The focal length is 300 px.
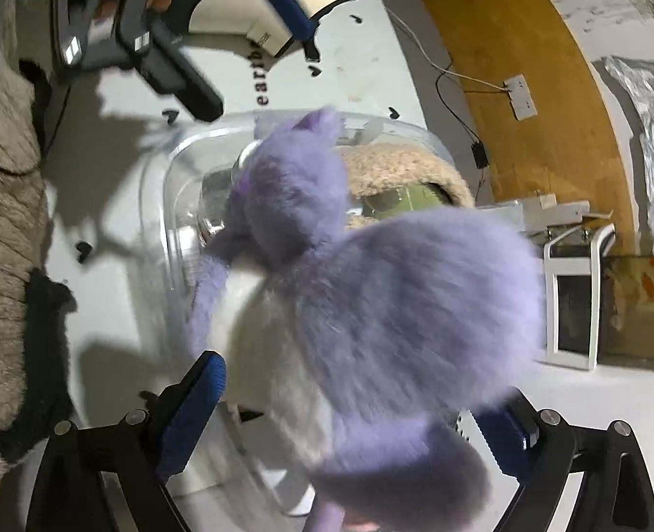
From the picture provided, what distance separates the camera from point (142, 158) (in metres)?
0.313

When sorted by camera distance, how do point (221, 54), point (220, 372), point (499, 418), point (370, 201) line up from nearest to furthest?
1. point (499, 418)
2. point (220, 372)
3. point (370, 201)
4. point (221, 54)

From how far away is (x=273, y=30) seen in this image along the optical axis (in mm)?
305

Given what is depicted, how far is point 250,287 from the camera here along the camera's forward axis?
0.146m

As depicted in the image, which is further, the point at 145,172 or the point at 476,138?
the point at 476,138

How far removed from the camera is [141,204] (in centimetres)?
31.5

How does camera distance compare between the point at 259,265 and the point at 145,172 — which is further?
the point at 145,172

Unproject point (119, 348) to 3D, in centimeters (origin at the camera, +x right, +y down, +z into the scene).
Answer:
(-25.9, 10.0, 29.3)

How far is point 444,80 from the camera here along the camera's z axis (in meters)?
0.896

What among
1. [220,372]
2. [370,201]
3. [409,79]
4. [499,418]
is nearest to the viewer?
[499,418]

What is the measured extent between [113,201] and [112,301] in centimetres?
12.4

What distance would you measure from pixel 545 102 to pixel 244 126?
1059 millimetres

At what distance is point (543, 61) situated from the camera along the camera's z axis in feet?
2.079

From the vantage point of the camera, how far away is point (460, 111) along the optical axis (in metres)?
0.922

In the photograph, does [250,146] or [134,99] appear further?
[134,99]

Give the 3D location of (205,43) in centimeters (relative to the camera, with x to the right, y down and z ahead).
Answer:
(-19.8, -35.2, 34.4)

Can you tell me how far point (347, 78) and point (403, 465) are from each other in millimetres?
558

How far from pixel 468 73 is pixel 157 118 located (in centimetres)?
113.9

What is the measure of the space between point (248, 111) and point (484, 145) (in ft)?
3.086

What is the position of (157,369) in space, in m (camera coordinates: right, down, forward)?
(-0.215, 0.128, 0.314)

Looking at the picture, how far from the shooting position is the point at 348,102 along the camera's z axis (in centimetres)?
46.0

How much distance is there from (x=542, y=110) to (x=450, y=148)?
38.7 cm

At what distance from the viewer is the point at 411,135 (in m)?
0.239
